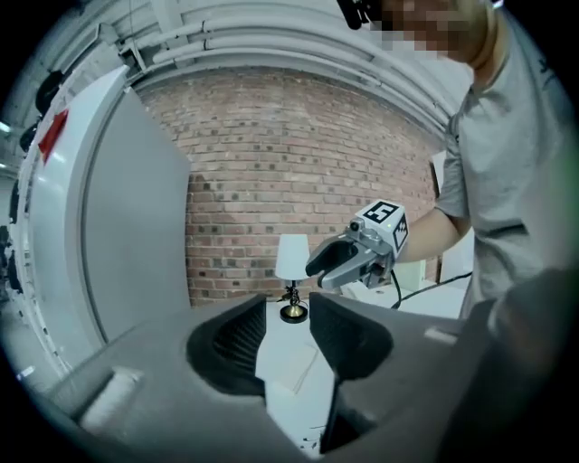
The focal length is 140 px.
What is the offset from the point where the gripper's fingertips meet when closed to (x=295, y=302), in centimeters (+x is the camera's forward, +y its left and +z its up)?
(46.8, -1.8, -28.2)

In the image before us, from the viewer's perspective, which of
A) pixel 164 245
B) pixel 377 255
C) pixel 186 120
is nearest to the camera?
pixel 377 255

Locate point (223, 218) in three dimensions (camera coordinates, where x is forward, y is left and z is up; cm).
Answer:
(68.6, 35.7, 5.8)

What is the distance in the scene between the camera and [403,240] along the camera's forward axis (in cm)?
20.2

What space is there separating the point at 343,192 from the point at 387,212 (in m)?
0.656

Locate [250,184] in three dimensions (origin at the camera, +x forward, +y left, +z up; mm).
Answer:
(713, 217, 249)

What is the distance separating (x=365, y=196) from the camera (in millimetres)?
837

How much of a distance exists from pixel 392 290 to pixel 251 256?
92.6 cm

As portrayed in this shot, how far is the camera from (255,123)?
719mm

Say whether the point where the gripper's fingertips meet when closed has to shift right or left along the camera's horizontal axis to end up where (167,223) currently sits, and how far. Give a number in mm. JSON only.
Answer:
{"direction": "left", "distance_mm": 499}

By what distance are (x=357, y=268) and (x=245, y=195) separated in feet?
2.191

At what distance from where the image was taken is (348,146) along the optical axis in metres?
0.828

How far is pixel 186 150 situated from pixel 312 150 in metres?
0.780

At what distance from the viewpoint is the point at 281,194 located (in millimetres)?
742

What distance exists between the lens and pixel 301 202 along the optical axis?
760 millimetres

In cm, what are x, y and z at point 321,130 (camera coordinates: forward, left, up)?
(79.4, -21.6, 66.9)

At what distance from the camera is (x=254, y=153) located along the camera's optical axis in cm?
71.8

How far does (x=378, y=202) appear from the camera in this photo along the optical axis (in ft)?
0.805

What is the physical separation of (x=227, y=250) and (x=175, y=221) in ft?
0.960

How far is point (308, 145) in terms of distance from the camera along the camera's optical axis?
0.775m

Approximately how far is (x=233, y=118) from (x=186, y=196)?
0.569m

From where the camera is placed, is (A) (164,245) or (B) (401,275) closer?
(A) (164,245)

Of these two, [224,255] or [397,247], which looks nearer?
[397,247]

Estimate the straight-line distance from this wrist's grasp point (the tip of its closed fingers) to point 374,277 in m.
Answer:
0.190

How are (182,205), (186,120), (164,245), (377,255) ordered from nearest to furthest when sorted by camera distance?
1. (377,255)
2. (164,245)
3. (182,205)
4. (186,120)

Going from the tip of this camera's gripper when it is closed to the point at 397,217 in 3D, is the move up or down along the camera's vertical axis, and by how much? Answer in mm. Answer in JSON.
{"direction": "up", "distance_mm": 72}

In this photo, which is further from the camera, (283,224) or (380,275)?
(283,224)
